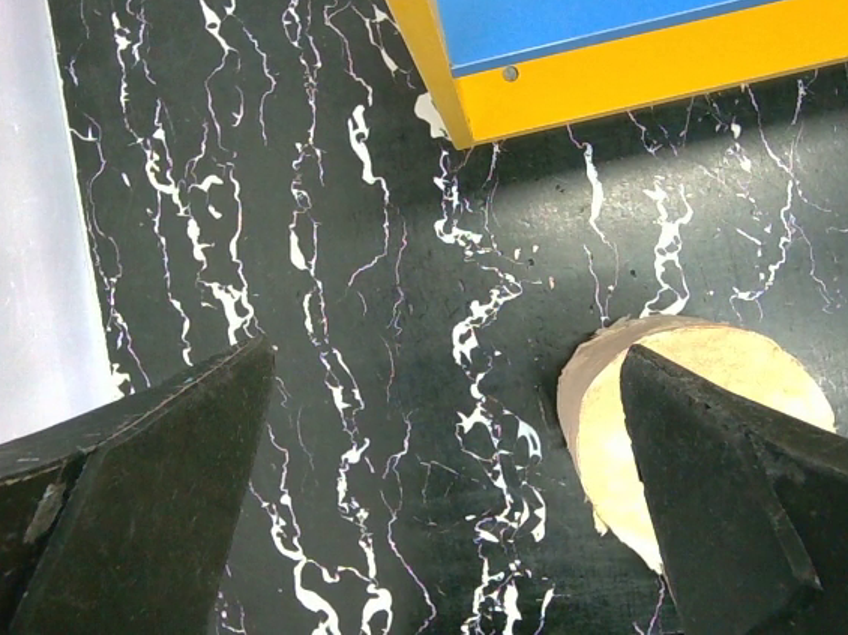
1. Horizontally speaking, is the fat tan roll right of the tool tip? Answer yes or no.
Yes.
